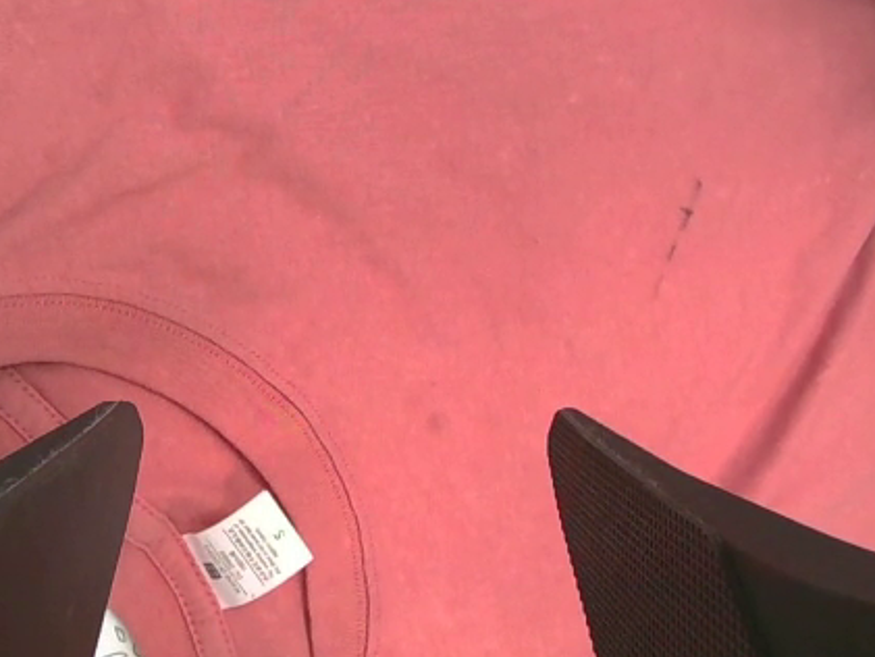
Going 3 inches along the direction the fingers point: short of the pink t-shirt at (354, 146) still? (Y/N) Y
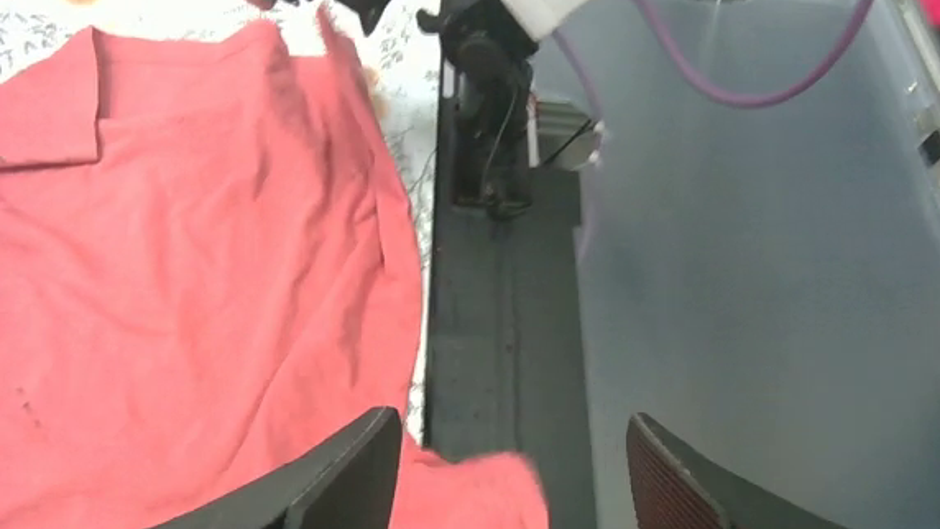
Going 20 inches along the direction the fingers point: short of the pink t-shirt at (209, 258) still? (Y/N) N
